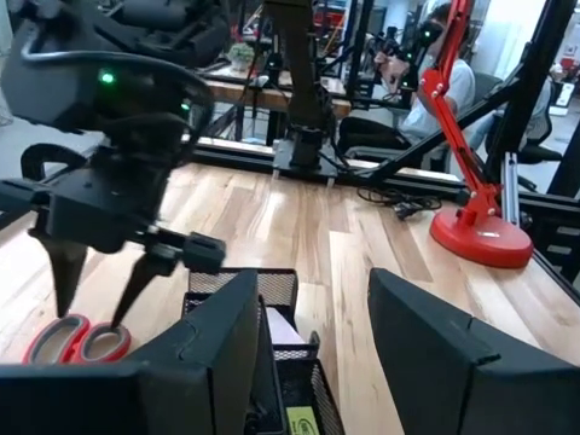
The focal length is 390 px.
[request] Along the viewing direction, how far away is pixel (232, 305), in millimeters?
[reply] 81
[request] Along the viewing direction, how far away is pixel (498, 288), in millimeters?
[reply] 508
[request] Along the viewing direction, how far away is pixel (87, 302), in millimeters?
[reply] 379
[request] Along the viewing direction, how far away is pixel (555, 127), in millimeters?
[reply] 3482
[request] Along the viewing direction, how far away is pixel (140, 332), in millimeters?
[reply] 353
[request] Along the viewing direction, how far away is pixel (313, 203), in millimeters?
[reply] 672
